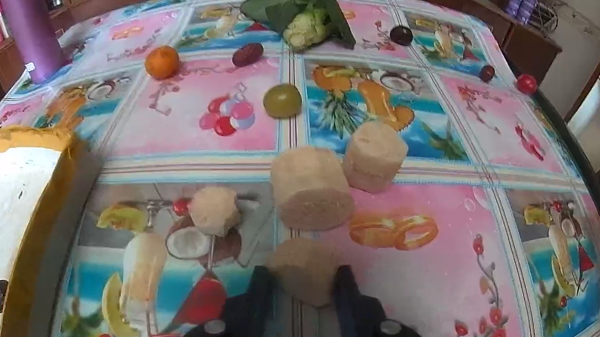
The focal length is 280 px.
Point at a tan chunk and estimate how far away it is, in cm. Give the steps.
Pixel: (213, 210)
Edge pixels: (214, 186), (214, 235)
Span in the image = 235 − 186 = 49 px
Physical span ≈ 2.3 cm
Distance from the camera = focal length × physical span / span in the image = 280 × 2.3 / 49 = 13.1 cm
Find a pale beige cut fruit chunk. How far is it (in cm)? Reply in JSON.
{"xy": [311, 192], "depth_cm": 12.0}
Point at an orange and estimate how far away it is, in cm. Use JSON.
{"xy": [163, 61], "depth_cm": 19.8}
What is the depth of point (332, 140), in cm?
17.8
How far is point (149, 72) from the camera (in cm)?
20.3
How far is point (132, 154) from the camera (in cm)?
16.4
